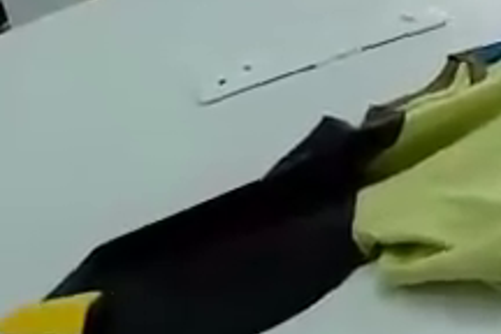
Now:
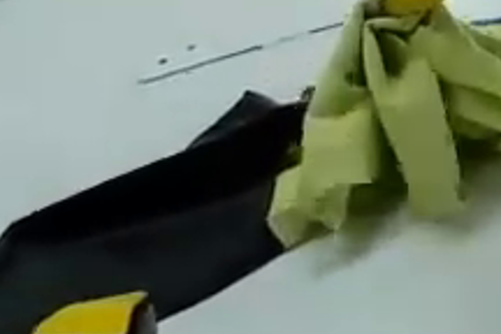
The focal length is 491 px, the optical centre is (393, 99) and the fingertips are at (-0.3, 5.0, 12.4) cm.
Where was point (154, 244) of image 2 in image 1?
[236, 266]
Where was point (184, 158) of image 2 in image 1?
[268, 184]
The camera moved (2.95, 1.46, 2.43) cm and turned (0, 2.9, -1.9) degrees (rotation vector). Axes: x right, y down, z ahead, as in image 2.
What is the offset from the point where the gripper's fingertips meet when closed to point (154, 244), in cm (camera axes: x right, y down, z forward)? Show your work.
Match in image 1: (236, 266)
Lens distortion: too large to triangulate
Depth ≈ 25.0 cm
Right of the camera ≈ -13.8 cm
Down from the camera ≈ 8.4 cm
From the fingertips = (right, down, depth) - fingertips = (-13.8, 8.4, 25.0) - (-0.3, 5.0, 12.4) = (-13.5, 3.4, 12.6) cm
Would the fingertips close on that exact spot? no
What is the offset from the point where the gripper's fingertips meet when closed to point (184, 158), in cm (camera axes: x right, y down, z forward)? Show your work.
Match in image 1: (268, 184)
Lens distortion: too large to triangulate
Depth ≈ 27.0 cm
Right of the camera ≈ -12.3 cm
Down from the camera ≈ 3.5 cm
From the fingertips = (right, down, depth) - fingertips = (-12.3, 3.5, 27.0) - (-0.3, 5.0, 12.4) = (-12.0, -1.5, 14.6) cm
Would the fingertips close on that exact spot? no
